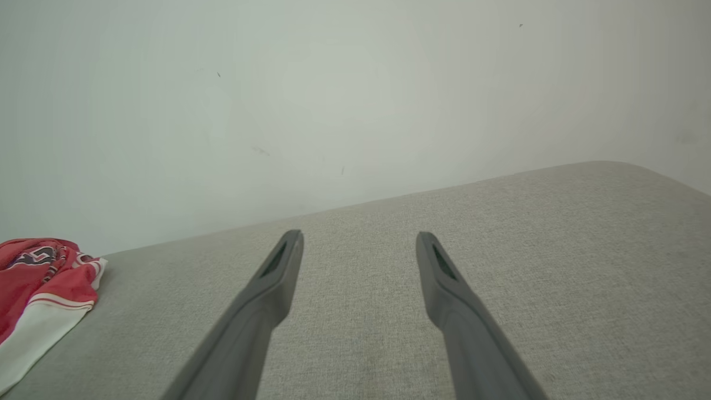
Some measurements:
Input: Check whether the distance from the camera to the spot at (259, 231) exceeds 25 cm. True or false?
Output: True.
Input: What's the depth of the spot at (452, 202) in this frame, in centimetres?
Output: 36.7
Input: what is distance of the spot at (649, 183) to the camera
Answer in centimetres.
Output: 32.0
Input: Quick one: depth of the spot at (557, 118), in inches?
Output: 21.1
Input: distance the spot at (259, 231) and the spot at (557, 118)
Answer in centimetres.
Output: 57.7
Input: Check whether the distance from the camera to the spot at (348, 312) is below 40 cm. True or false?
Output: True.
